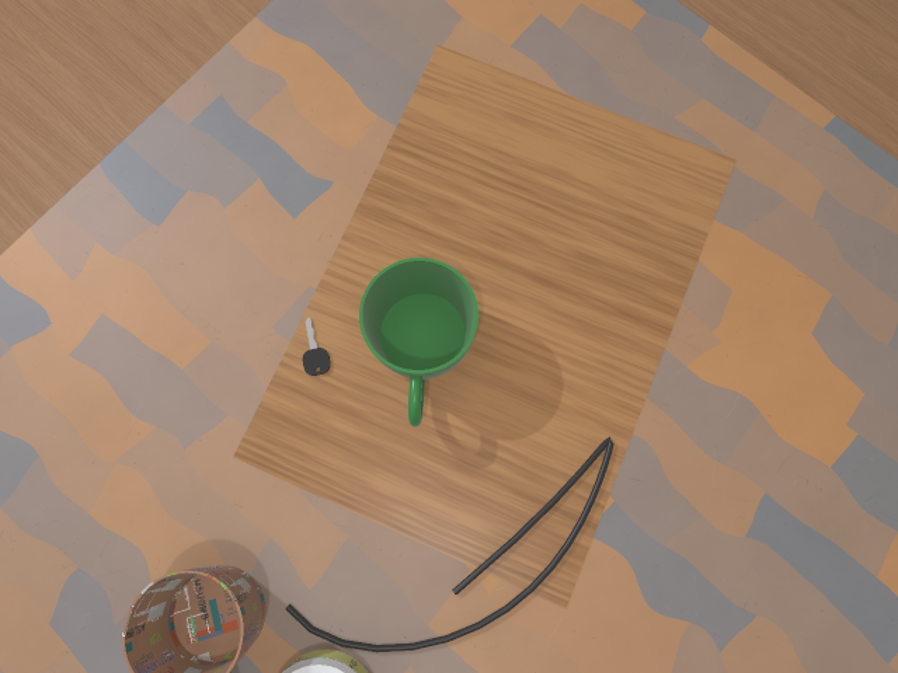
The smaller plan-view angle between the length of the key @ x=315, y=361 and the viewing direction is 11 deg.
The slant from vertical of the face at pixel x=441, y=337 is 90 deg.
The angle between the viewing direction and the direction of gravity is 12 deg.
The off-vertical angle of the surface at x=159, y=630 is 4 deg.
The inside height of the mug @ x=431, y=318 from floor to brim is 0.071 metres.
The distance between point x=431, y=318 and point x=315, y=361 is 0.107 metres.
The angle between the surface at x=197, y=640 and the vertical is 90 deg.
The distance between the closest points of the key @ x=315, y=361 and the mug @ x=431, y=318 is 0.043 metres.
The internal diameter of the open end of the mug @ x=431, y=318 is 0.087 metres.
